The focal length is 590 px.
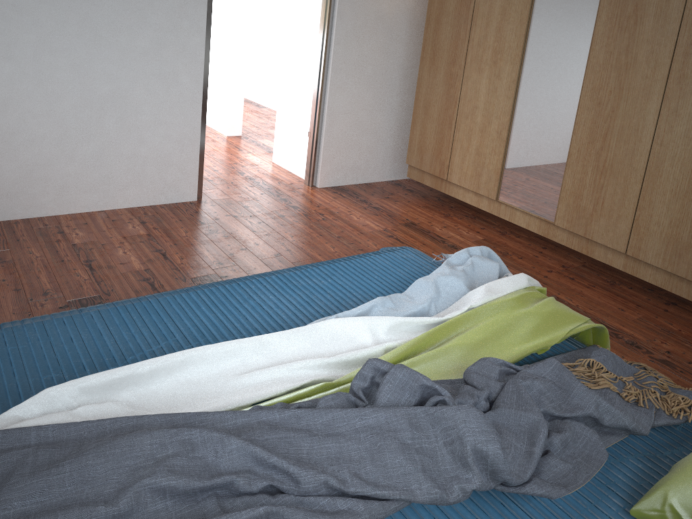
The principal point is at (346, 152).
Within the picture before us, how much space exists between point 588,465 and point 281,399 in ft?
2.36

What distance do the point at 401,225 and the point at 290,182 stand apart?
103cm

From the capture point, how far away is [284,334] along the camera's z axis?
169cm

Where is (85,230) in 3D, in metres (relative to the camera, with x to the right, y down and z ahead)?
(-1.41, 0.42, 3.18)

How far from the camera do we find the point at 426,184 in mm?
4328

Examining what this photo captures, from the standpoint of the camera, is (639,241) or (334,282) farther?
(639,241)

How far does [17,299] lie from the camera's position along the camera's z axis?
7.99ft

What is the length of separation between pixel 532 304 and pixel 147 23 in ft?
8.33

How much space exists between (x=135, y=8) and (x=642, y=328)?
3096mm

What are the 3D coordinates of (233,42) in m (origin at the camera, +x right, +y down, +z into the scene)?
(-1.04, -1.01, 5.44)

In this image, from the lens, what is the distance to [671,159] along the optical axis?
2.88 m

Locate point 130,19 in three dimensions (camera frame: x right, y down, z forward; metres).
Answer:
(-1.20, -0.74, 3.30)

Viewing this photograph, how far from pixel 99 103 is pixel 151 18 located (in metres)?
0.56

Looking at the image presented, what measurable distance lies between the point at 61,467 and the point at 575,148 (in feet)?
9.58

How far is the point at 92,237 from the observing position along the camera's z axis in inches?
122

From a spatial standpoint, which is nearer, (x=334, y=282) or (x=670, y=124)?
(x=334, y=282)

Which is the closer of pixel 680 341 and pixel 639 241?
pixel 680 341

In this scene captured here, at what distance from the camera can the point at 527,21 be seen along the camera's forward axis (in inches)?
138

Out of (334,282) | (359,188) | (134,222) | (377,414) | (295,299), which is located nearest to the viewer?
(377,414)

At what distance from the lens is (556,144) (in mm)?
3408

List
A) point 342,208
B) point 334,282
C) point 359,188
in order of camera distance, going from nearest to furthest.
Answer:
point 334,282
point 342,208
point 359,188

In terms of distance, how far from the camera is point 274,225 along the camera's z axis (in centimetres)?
355

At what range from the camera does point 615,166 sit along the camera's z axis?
311 cm
